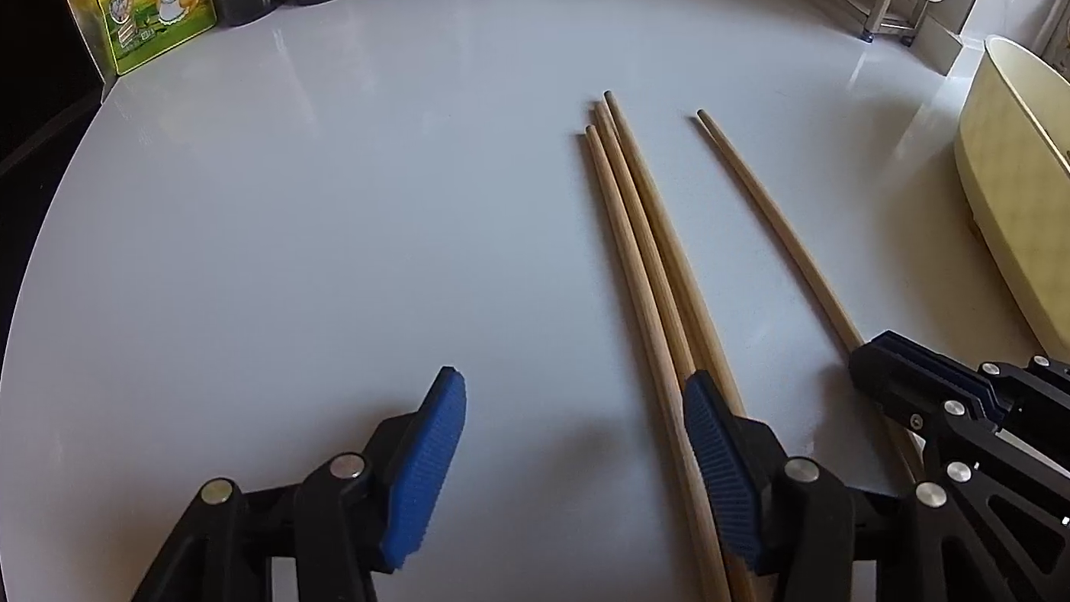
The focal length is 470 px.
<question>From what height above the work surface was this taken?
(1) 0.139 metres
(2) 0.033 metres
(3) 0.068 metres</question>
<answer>(1) 0.139 metres</answer>
